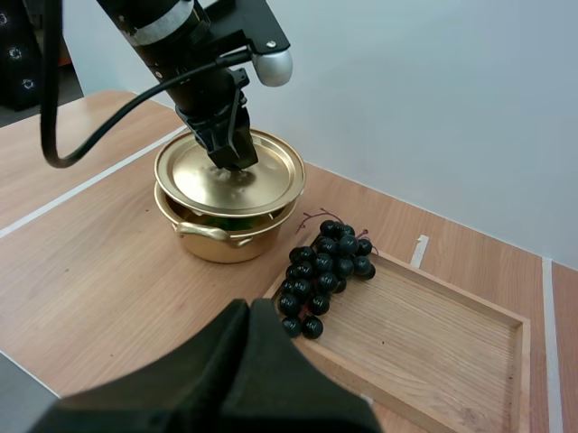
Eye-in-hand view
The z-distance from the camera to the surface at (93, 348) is 12.8 inches.
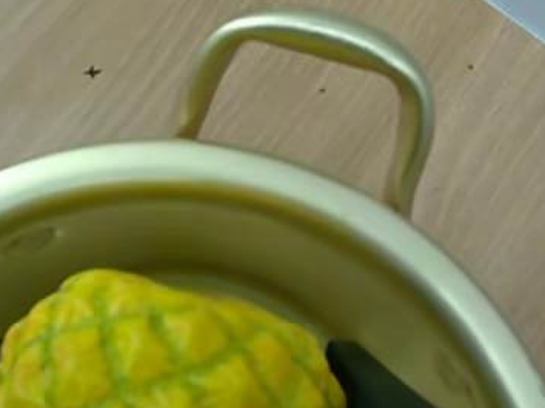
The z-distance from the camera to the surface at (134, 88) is 8.1 inches.
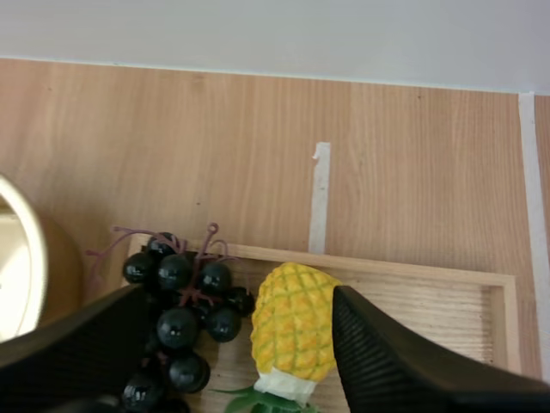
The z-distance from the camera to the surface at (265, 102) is 11.0 inches.
